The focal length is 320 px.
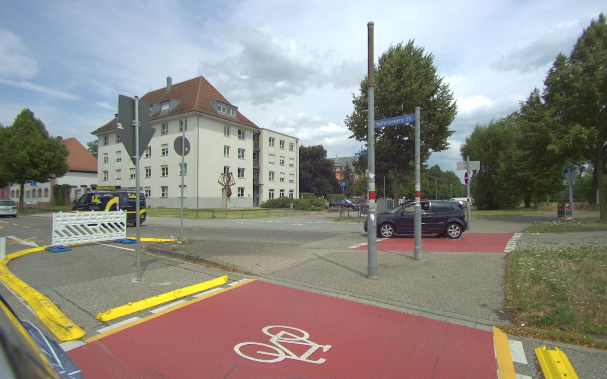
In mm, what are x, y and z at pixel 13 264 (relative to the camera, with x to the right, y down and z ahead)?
(-6568, 1707, 7264)

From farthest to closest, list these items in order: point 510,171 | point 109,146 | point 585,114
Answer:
point 109,146
point 510,171
point 585,114

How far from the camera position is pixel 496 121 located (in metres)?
36.9

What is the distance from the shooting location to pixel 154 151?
140 feet

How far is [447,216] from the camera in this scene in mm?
11741

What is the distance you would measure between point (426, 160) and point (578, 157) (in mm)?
7767

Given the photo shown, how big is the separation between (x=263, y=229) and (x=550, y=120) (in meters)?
16.9

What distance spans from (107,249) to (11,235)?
8.06 metres

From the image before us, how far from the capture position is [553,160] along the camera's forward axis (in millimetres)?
20065

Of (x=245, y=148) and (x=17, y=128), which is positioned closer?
(x=17, y=128)

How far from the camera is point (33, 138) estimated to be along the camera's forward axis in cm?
3404

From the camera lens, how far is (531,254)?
24.0 feet

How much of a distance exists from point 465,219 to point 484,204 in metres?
34.4

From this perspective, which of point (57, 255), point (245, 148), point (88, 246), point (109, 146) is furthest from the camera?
point (109, 146)

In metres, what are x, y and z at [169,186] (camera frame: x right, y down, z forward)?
(-16.75, -0.29, 40.74)

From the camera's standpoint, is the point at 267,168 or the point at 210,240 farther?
the point at 267,168

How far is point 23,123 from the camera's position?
113 feet

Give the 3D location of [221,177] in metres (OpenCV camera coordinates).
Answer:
(-10.18, -1.47, 41.75)

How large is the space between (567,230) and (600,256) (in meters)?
9.54

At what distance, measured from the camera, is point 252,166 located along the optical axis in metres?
47.0

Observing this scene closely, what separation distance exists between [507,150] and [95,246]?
38616mm

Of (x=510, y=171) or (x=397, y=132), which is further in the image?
(x=510, y=171)

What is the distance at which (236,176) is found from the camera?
144 ft
